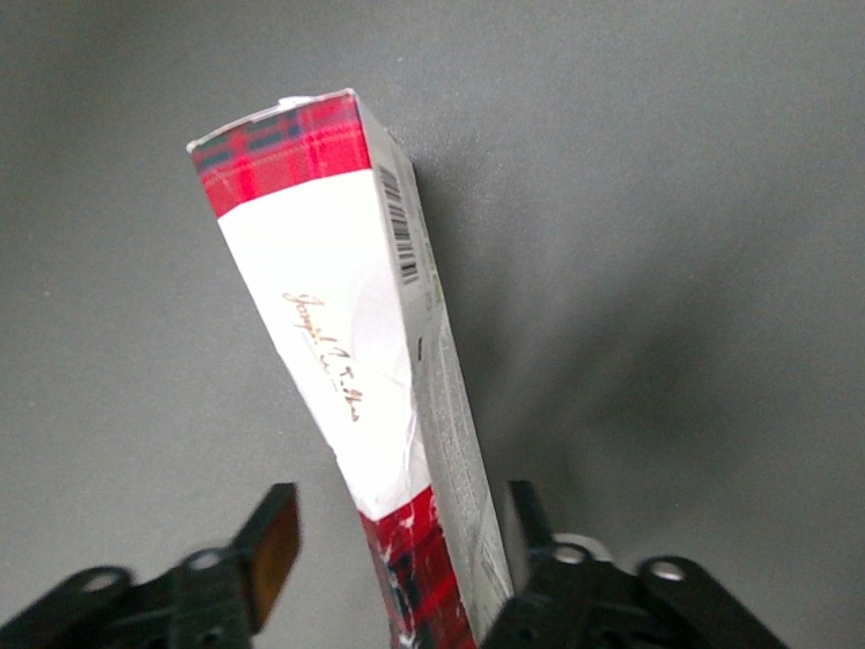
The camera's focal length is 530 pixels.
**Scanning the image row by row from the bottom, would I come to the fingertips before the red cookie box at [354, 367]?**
Yes

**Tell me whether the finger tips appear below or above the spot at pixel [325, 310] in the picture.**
Below

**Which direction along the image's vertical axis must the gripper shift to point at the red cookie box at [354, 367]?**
Up

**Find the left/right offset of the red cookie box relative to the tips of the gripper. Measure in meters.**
Left: 0.007 metres

